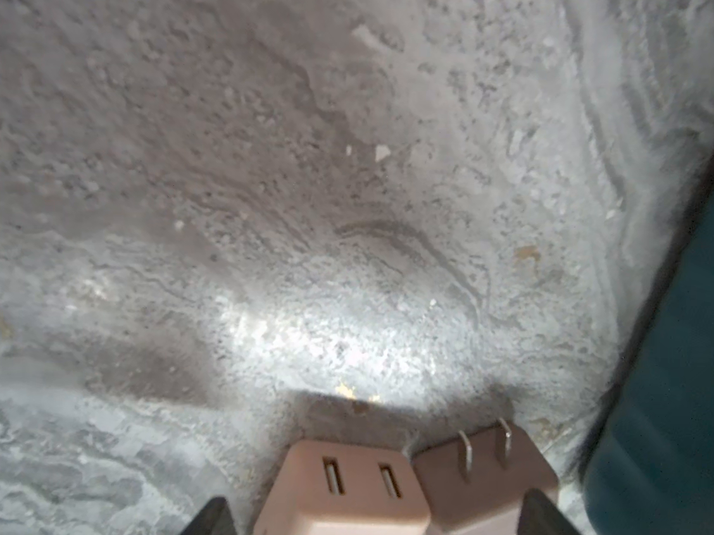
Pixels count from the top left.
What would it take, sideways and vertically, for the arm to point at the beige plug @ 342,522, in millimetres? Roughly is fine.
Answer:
left by 9 millimetres and down by 12 millimetres
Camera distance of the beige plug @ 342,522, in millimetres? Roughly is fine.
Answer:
105 millimetres
